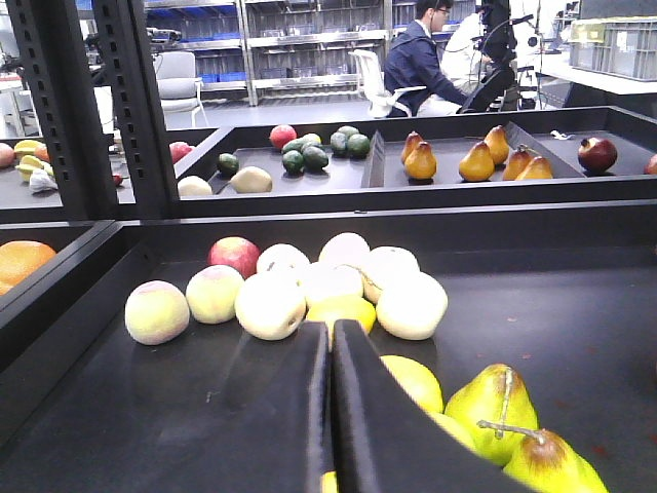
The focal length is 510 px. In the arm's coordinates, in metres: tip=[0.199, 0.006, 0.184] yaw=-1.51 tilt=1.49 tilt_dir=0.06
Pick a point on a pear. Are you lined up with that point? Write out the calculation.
Pear: at (493, 406)
Spot straight below the gripper: below the picture
Offset right in the picture ≈ 0.130 m
Offset up in the picture ≈ 0.206 m
Picture right, in the arm's axes = (cos(yaw), sin(yaw)) = (cos(-1.51), sin(-1.51)) = (0.061, -0.998)
Picture up, in the arm's axes = (-sin(yaw), cos(yaw)) = (0.998, 0.061)
Move = offset right × picture right + offset up × picture up = 0.130 × (0.061, -0.998) + 0.206 × (0.998, 0.061) = (0.214, -0.117) m
Target = tip + move = (0.199, 0.006) + (0.214, -0.117) = (0.413, -0.111) m
Distance to move = √(0.214² + (-0.117)²) = 0.244 m
Lined up (within 0.02 m)? 0.244 ≥ 0.02, so no
